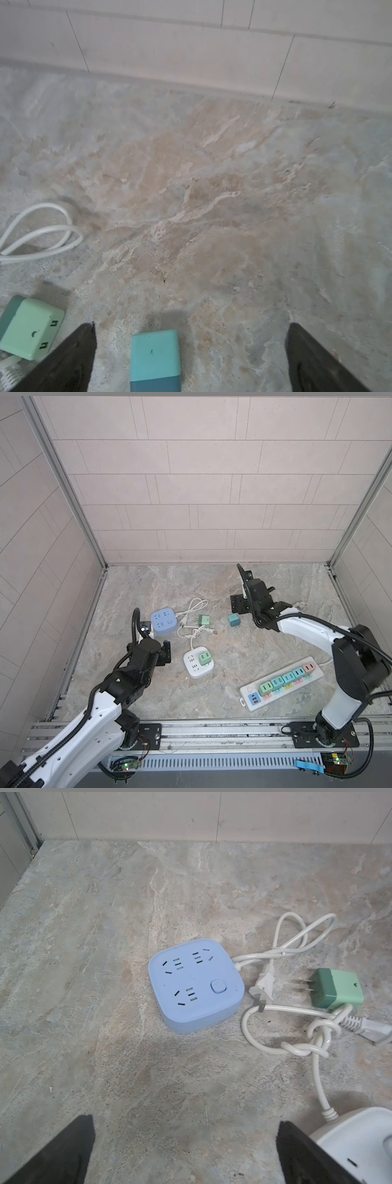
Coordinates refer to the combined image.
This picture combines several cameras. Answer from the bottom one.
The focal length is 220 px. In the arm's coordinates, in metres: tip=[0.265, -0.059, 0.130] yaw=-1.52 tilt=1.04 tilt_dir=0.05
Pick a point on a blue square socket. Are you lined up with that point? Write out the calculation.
Blue square socket: at (196, 984)
Going straight down, the gripper lands at: (182, 1140)
Gap right in the image ≈ 0.014 m
Gap up in the image ≈ 0.137 m
Image right, in the arm's axes = (cos(yaw), sin(yaw)) = (cos(-1.52), sin(-1.52)) = (0.051, -0.999)
Image up, in the arm's axes = (-sin(yaw), cos(yaw)) = (0.999, 0.051)
Move = gap right × image right + gap up × image up = 0.014 × (0.051, -0.999) + 0.137 × (0.999, 0.051) = (0.138, -0.007) m
Target = tip + move = (0.265, -0.059) + (0.138, -0.007) = (0.403, -0.066) m
Distance to move = √(0.138² + (-0.007)²) = 0.138 m
Lined up (within 0.02 m)? 0.138 ≥ 0.02, so no
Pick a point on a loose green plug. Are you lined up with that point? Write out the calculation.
Loose green plug: at (335, 989)
Going straight down, the gripper lands at: (182, 1140)
Gap right in the image ≈ 0.171 m
Gap up in the image ≈ 0.133 m
Image right, in the arm's axes = (cos(yaw), sin(yaw)) = (cos(-1.52), sin(-1.52)) = (0.051, -0.999)
Image up, in the arm's axes = (-sin(yaw), cos(yaw)) = (0.999, 0.051)
Move = gap right × image right + gap up × image up = 0.171 × (0.051, -0.999) + 0.133 × (0.999, 0.051) = (0.142, -0.164) m
Target = tip + move = (0.265, -0.059) + (0.142, -0.164) = (0.407, -0.223) m
Distance to move = √(0.142² + (-0.164)²) = 0.217 m
Lined up (within 0.02 m)? 0.217 ≥ 0.02, so no
